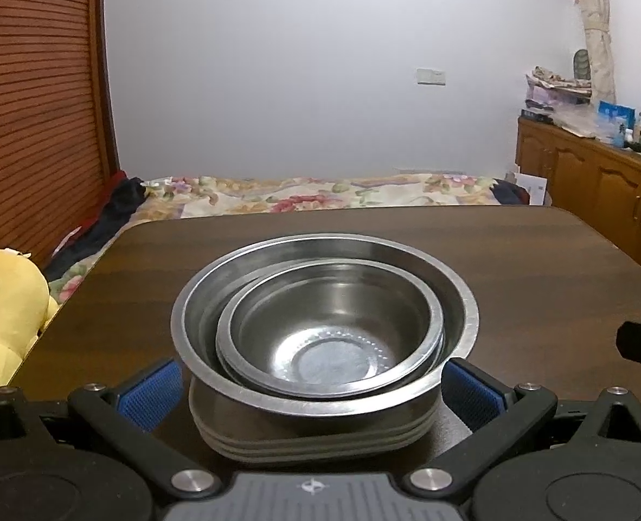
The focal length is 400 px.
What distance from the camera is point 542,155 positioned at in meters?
2.023

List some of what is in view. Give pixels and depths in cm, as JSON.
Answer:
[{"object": "small steel bowl", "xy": [330, 326], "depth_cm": 28.5}, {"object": "dark wooden table", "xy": [553, 260], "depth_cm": 43.0}, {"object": "larger steel bowl", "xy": [456, 309], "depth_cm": 23.7}]

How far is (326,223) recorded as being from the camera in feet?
1.754

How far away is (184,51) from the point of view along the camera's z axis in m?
2.001

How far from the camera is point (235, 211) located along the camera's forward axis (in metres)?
1.355

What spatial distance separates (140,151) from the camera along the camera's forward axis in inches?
88.31

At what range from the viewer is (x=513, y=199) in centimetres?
144.5

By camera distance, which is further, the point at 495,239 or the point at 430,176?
the point at 430,176

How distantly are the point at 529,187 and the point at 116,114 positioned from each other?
8.160 ft

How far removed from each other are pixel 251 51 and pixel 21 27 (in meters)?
1.501

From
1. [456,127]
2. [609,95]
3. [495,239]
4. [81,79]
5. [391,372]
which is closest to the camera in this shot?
[391,372]

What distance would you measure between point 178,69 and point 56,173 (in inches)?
53.47

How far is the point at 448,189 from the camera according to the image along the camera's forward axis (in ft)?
4.938

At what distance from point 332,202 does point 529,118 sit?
156.7 cm

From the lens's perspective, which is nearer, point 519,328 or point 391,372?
point 391,372

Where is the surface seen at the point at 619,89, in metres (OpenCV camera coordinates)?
(1.686, -0.973, 1.661)

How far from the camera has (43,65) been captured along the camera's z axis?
2.757 ft

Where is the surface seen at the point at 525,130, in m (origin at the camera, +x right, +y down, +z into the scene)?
(1.257, -0.801, 2.169)
